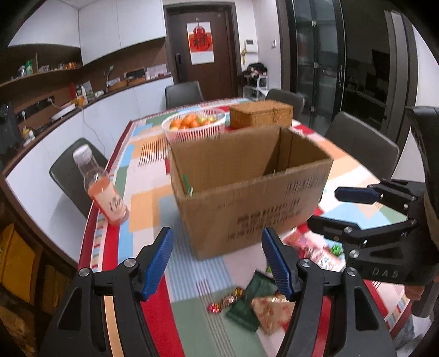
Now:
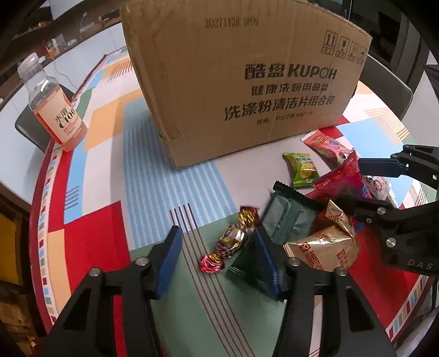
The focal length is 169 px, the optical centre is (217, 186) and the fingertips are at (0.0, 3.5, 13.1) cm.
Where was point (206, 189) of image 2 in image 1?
[217, 272]
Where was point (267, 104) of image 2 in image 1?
[252, 229]
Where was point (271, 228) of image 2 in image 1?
[250, 295]
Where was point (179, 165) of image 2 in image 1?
[202, 258]
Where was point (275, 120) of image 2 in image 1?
[257, 234]
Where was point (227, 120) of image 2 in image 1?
[228, 241]
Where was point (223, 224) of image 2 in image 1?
[225, 292]
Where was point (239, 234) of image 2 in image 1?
[232, 297]
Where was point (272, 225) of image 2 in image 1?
[251, 293]
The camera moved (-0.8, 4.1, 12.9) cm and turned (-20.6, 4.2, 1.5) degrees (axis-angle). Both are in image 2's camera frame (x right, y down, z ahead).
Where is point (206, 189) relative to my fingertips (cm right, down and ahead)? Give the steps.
Same point in image 1: (217, 272)
Lens distortion: too large to triangulate
Estimated depth ≈ 15.8 cm
Right of the camera = (x - centre x) * depth / focal length = (206 - 217) * 15.8 / 169 = -1.0 cm
Down from the camera = (y - centre y) * depth / focal length = (189 - 186) * 15.8 / 169 = 0.3 cm
From the fingertips = (right, down, depth) - fingertips = (-1.0, 0.3, 15.8) - (0.0, 3.5, 13.1) = (-1.0, -3.2, 2.7) cm
Would closing now pinch that exact spot? no
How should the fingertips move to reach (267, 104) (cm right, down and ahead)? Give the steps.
Same point in image 1: (252, 229)
Lens distortion: too large to triangulate
Estimated depth ≈ 12.6 cm
Right of the camera ≈ 4.2 cm
Down from the camera ≈ -6.9 cm
From the fingertips = (right, down, depth) - fingertips = (4.2, -6.9, 12.6) - (0.0, 3.5, 13.1) = (4.2, -10.4, -0.5) cm
Would closing now pinch that exact spot? no
